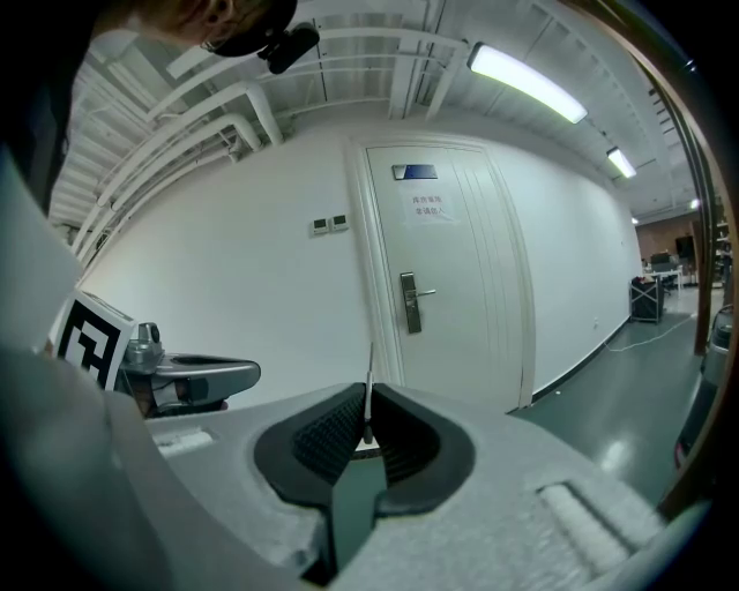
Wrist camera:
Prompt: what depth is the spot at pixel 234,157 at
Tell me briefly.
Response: The z-distance from the camera to the spot at pixel 234,157 is 87.6 cm.

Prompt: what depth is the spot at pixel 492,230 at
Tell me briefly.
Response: The z-distance from the camera to the spot at pixel 492,230 is 94.3 cm.

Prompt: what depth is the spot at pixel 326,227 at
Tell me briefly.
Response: The z-distance from the camera to the spot at pixel 326,227 is 89.6 cm.

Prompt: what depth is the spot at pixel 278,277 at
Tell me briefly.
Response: The z-distance from the camera to the spot at pixel 278,277 is 87.6 cm.

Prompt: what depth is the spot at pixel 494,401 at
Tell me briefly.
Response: The z-distance from the camera to the spot at pixel 494,401 is 94.1 cm.

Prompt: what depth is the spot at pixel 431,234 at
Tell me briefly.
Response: The z-distance from the camera to the spot at pixel 431,234 is 92.8 cm.

